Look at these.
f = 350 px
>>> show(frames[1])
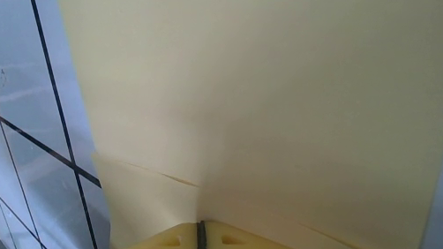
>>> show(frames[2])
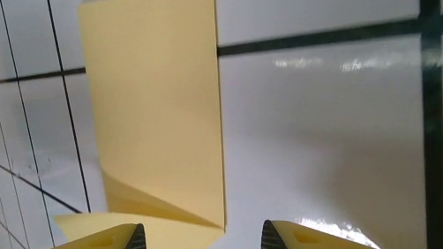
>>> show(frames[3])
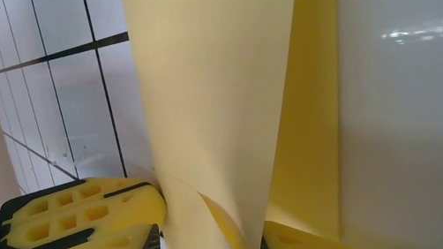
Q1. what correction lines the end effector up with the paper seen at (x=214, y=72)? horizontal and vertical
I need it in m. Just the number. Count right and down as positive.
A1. [+0.004, -0.035]

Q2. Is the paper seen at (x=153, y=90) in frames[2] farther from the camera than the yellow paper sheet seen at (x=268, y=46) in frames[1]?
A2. yes

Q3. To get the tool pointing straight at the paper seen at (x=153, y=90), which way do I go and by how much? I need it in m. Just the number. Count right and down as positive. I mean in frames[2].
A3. [-0.021, -0.013]

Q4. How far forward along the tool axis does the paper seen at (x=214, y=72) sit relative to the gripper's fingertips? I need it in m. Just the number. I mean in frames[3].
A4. 0.034

